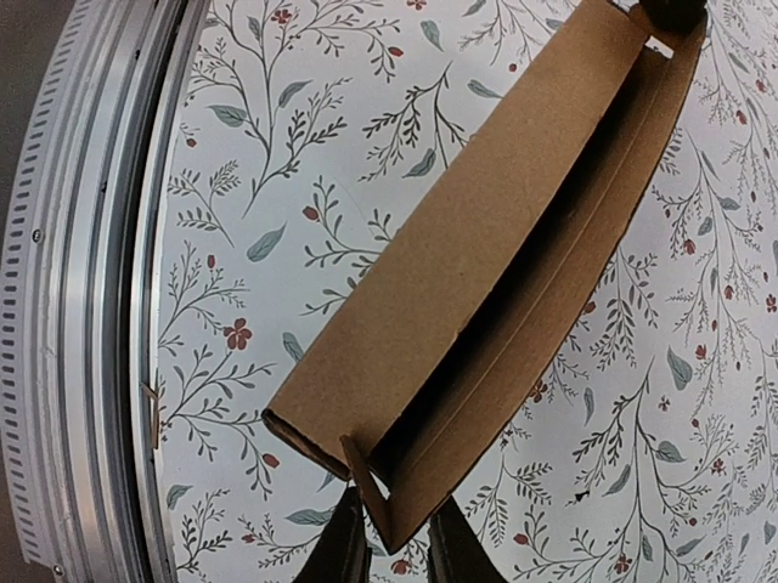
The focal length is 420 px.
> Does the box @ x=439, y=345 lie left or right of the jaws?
right
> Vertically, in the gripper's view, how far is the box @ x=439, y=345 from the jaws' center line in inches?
1.0 inches up
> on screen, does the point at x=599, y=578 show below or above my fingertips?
below
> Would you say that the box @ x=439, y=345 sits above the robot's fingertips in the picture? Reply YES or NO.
YES
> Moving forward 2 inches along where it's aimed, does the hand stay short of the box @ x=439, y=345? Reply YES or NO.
NO
